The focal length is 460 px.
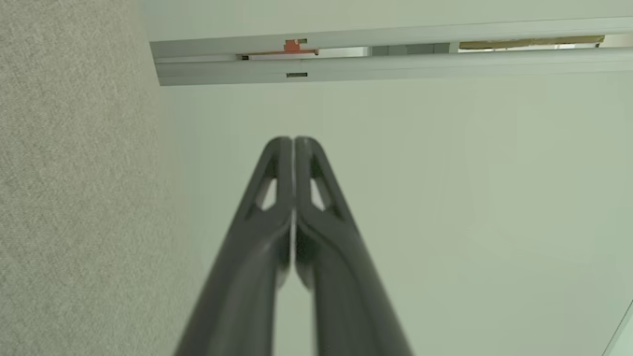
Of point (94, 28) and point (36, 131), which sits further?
point (94, 28)

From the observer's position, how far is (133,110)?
34.1 cm

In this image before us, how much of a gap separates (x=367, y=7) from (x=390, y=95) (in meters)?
0.160

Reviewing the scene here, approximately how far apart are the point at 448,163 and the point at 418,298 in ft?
1.327

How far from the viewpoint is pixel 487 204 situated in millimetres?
957

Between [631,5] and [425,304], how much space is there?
0.757 metres

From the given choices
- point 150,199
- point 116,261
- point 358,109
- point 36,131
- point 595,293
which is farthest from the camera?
point 595,293

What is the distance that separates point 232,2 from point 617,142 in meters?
0.748

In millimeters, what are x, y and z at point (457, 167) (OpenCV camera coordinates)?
(269, -23, 891)

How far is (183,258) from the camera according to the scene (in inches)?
18.66

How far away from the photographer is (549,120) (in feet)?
2.754

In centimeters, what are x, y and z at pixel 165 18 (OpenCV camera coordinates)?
(-23.7, -25.4, 68.3)

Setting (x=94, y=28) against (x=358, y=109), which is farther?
(x=358, y=109)

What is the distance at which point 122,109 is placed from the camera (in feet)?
1.057

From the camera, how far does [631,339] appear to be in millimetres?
1295

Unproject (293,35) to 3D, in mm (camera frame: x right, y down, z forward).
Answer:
(-34, -228, 709)

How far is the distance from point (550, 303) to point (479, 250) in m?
0.288

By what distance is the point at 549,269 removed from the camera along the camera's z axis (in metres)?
1.095

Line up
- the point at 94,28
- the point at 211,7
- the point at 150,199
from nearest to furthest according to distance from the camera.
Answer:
1. the point at 94,28
2. the point at 150,199
3. the point at 211,7

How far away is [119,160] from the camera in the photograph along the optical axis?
0.316 m

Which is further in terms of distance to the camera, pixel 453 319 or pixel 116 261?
pixel 453 319

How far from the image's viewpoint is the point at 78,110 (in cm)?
25.9

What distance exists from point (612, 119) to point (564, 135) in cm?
8.6
